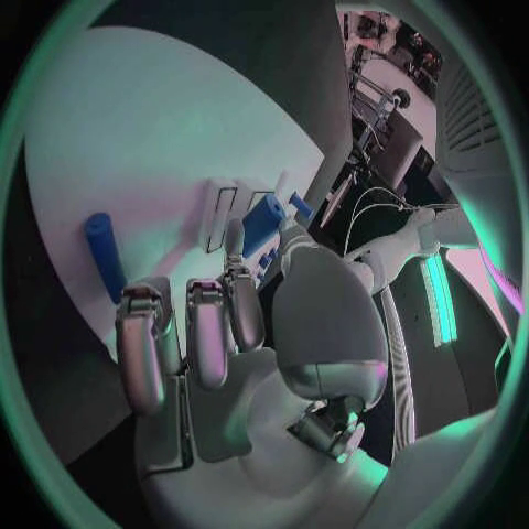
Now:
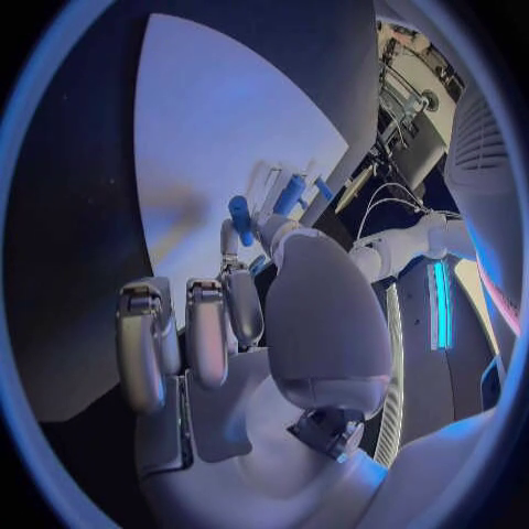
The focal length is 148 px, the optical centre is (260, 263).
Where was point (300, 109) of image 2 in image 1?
[252, 111]
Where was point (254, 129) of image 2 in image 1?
[186, 144]
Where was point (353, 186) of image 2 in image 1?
[335, 199]
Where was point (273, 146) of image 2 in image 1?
[222, 162]
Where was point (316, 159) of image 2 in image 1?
[288, 173]
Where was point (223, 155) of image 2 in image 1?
[148, 187]
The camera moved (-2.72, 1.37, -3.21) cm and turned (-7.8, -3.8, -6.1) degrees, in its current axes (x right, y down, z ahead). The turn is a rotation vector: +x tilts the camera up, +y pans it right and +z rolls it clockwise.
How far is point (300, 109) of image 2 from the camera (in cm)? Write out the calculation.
Same point in image 1: (252, 111)
Lens distortion: too large to triangulate
Depth by eye ≈ 10.5 cm
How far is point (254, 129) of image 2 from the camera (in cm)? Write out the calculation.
Same point in image 1: (186, 144)
Lens distortion: too large to triangulate
Depth by eye ≈ 9.5 cm
